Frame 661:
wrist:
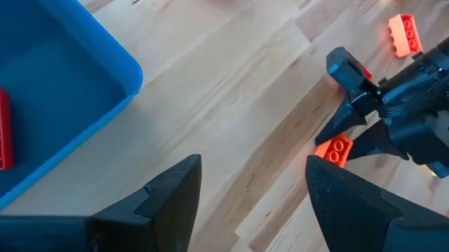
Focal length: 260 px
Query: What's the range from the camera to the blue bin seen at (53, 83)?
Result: 24.2 centimeters
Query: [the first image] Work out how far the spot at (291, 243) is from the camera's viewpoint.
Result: 30.2 centimeters
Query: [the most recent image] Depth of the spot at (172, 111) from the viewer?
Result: 27.6 centimeters
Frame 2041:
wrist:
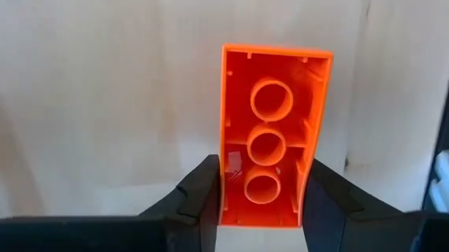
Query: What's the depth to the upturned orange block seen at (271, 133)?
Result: 8.7 centimeters
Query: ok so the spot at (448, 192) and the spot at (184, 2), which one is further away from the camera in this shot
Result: the spot at (448, 192)
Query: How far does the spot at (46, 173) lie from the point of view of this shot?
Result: 13.1 centimeters
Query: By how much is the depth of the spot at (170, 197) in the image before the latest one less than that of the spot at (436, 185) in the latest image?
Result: 7.9 centimeters
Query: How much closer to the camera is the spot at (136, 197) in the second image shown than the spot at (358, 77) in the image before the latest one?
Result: 14.3 centimeters
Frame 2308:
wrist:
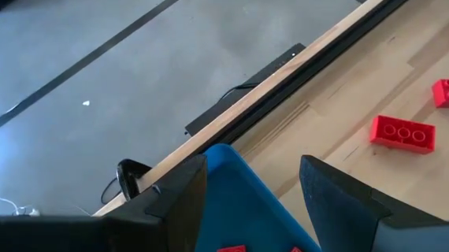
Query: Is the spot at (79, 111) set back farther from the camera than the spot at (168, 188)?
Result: yes
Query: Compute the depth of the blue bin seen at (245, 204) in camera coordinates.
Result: 32.3 centimeters
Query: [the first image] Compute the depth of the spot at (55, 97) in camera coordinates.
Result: 24.1 centimeters
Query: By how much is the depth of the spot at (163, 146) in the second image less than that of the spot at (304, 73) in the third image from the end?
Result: 21.0 centimeters
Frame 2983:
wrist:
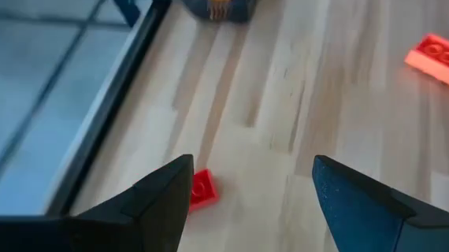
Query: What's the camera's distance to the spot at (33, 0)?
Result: 215.8 centimeters
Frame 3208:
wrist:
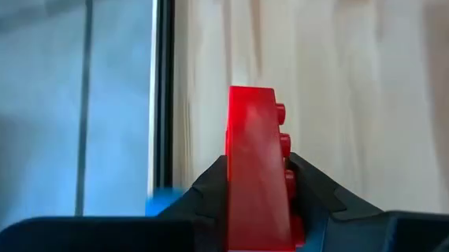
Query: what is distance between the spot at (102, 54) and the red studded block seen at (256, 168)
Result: 194.8 centimeters
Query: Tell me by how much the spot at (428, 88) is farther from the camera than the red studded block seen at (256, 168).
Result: 16.6 centimeters
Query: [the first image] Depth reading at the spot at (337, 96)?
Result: 35.5 centimeters
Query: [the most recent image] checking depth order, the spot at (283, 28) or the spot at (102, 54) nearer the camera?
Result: the spot at (283, 28)
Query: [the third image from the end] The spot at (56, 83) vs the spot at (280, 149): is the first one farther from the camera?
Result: yes
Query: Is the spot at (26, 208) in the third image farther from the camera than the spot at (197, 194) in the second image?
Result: yes
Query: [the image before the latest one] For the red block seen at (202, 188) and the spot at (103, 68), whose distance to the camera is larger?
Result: the spot at (103, 68)
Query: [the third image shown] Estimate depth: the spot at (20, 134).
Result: 155.3 centimeters
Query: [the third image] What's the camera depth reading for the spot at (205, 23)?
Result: 159.7 centimeters
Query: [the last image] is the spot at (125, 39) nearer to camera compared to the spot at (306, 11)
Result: no
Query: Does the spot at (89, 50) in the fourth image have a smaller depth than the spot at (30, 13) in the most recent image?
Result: yes
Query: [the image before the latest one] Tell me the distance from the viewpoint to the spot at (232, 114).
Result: 31.0 centimeters
